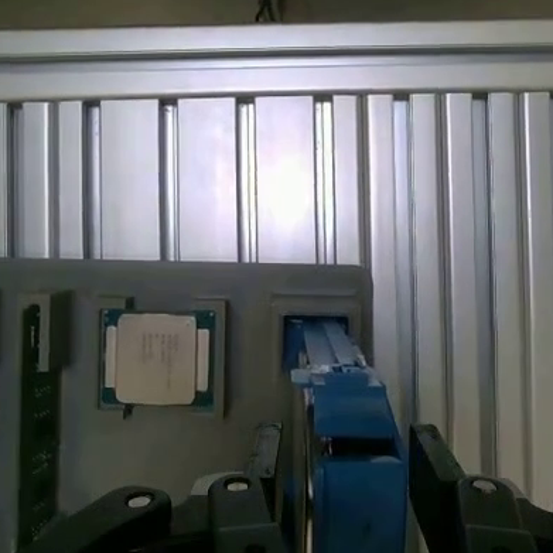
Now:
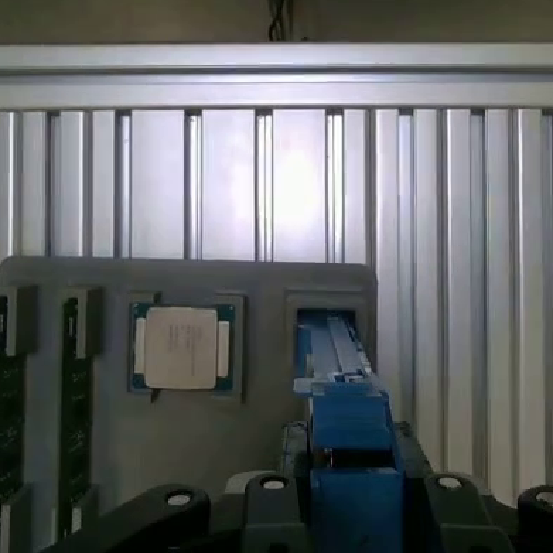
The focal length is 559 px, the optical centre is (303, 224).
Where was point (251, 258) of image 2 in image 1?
[233, 259]
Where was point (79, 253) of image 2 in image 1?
[46, 255]
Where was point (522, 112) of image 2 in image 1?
[529, 96]
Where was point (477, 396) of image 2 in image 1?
[484, 408]
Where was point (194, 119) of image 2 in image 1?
[169, 109]
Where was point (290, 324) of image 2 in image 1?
[276, 332]
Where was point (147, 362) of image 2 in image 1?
[119, 375]
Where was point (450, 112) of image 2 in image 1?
[450, 97]
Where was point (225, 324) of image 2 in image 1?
[205, 332]
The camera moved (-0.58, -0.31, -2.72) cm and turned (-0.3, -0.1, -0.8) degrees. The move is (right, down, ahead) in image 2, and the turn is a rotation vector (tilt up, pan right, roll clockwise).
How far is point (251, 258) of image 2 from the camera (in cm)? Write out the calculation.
In image 1: (233, 259)
Lens distortion: small
Corrected for the turn = (233, 259) rotated by (0.3, 0.1, 0.8) degrees = (234, 255)
Shift in x = 234 − 251 = -17 px
Pixels from centre = 234 − 303 = -69 px
Depth = (focal length × move right − pixels from centre × move ahead) ÷ shift = (559 × (-0.58) − (-69) × (-2.72)) ÷ (-17) = (-324.22 − 187.68) ÷ (-17) = -511.9 ÷ (-17) = 30.1 cm
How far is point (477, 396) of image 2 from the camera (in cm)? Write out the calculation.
In image 1: (484, 408)
Lens distortion: small
Corrected for the turn = (484, 408) rotated by (0.3, 0.1, 0.8) degrees = (482, 407)
Shift in y = 407 − 396 = 11 px
Pixels from centre = 407 − 224 = 183 px
Depth = (focal length × move down − pixels from centre × move ahead) ÷ shift = (559 × (-0.31) − 183 × (-2.72)) ÷ 11 = (-173.29 − (-497.76)) ÷ 11 = 324.47 ÷ 11 = 29.5 cm
